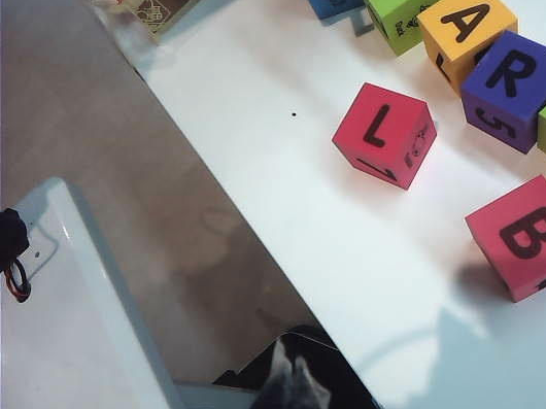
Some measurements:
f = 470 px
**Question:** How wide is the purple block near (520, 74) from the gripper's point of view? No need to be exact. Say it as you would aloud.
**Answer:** Five centimetres.

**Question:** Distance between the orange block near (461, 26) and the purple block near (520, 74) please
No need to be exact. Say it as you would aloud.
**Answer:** Six centimetres.

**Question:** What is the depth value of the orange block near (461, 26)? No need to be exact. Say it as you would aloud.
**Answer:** Thirty-three centimetres.

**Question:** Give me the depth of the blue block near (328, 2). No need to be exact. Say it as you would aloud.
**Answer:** Forty-three centimetres.

